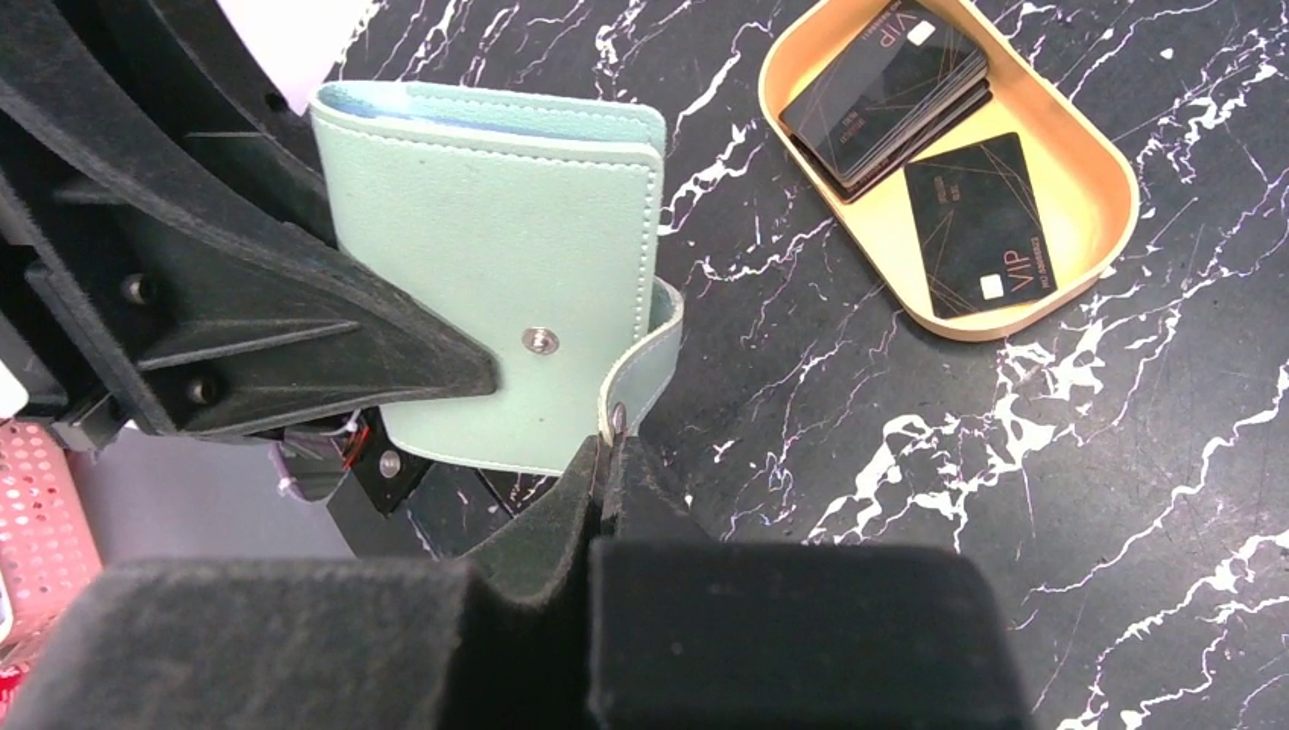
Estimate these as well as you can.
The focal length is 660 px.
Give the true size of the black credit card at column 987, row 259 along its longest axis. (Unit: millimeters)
A ruler laid along the black credit card at column 987, row 259 would read about 84mm.
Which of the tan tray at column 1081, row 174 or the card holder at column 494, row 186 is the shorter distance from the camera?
Of the tan tray at column 1081, row 174 and the card holder at column 494, row 186, the one in front from the camera's view is the card holder.
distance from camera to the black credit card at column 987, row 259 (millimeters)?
The camera sees the black credit card at column 987, row 259 at a depth of 316mm.
